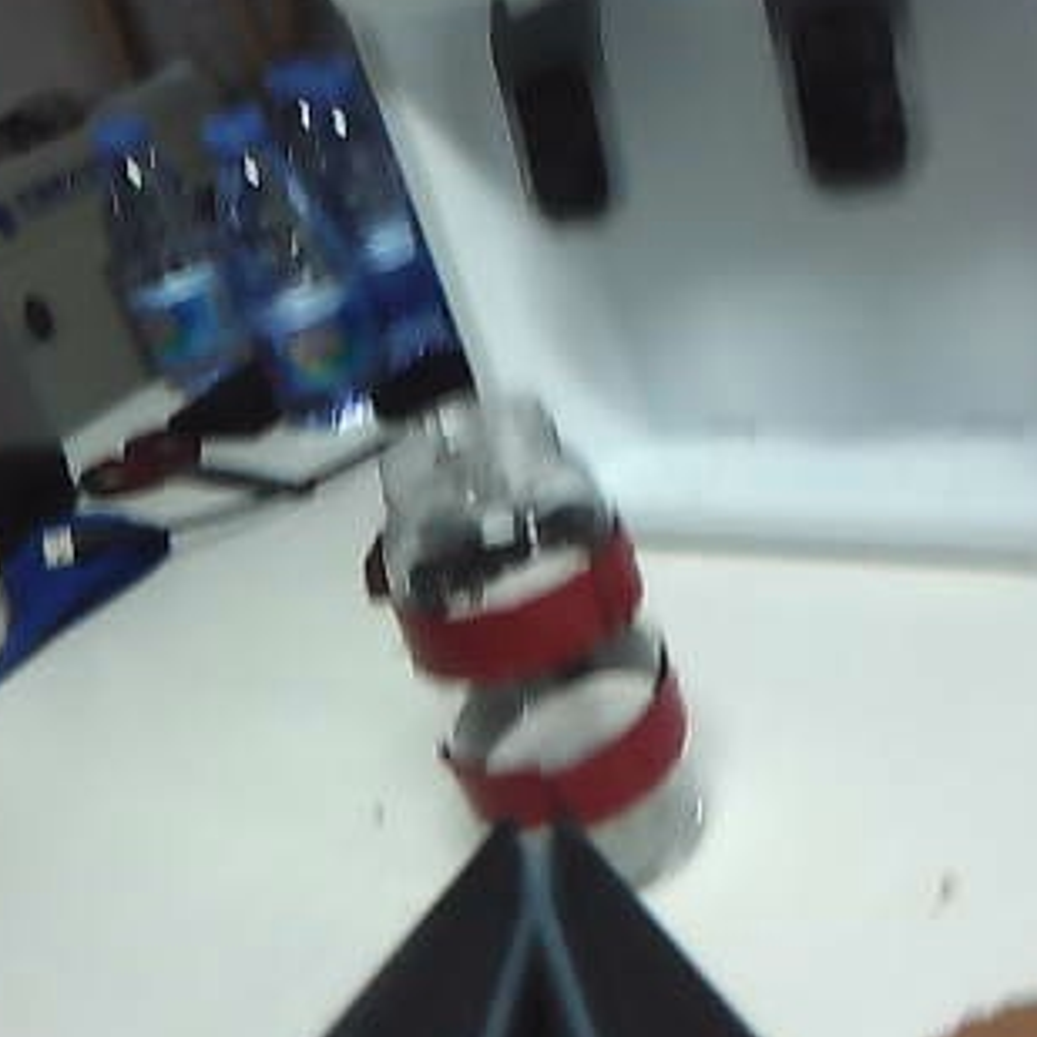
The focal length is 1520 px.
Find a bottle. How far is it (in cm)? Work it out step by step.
Pixel: (310, 320)
Endpoints: (228, 112), (348, 418)
Span in the image = sqrt((348 - 228)^2 + (418 - 112)^2) = 329 px
True span ≈ 16.5 cm
Depth = focal length * true span / span in the image = 1520 * 16.5 / 329 = 76.2 cm
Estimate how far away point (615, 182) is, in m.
0.507
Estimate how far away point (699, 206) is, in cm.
51.8
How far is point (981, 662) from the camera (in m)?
0.439
